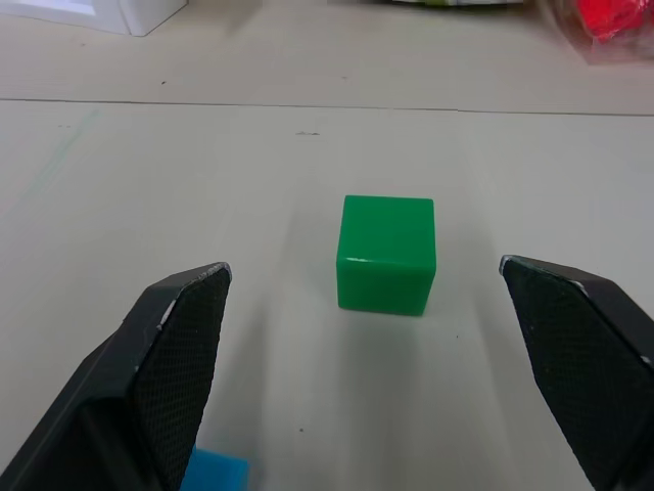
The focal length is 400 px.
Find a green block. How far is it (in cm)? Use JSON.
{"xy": [386, 254], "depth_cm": 11.4}
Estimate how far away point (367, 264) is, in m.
0.113
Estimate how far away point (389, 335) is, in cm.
12.7
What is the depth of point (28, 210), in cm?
17.1
